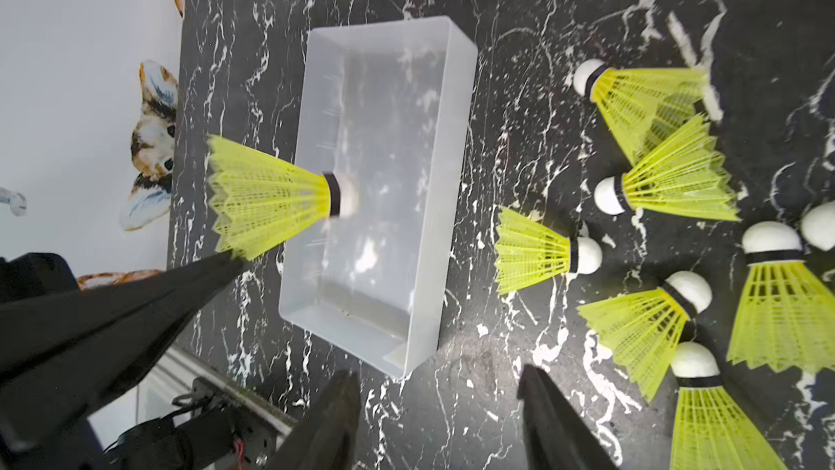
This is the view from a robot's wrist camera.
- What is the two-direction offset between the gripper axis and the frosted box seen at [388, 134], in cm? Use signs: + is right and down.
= -6.0, 3.0
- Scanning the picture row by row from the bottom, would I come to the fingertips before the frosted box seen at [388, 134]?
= yes
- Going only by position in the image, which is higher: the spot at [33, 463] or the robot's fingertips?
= the robot's fingertips
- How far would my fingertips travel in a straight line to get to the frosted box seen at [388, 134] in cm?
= 30.9
